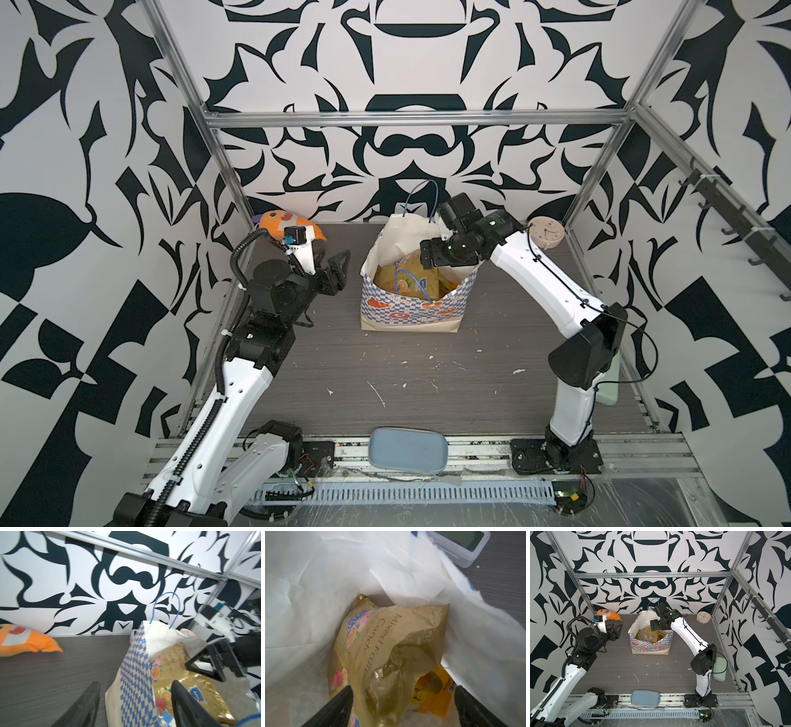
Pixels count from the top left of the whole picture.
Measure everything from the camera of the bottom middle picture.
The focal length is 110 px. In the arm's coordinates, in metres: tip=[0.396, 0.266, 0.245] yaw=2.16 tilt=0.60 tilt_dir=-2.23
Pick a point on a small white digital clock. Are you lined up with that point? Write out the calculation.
Small white digital clock: pixel (459, 538)
Spot straight below the gripper: (420, 653)
Offset right in the image ≈ 0.102 m
Offset up in the image ≈ 0.263 m
Image right, in the arm's axes = (cos(yaw), sin(yaw)) = (cos(2.16), sin(2.16)) = (-0.556, 0.831)
Image up, in the arm's axes = (-sin(yaw), cos(yaw)) = (-0.831, -0.556)
Move = offset right × image right + offset up × image up = 0.102 × (-0.556, 0.831) + 0.263 × (-0.831, -0.556) = (-0.275, -0.061) m
Goal = tip + move = (0.396, 0.266) + (-0.275, -0.061) = (0.121, 0.205) m
Length of the move = √((-0.275)² + (-0.061)²) = 0.282 m
Lined up (within 0.02 m)? 0.282 ≥ 0.02, so no
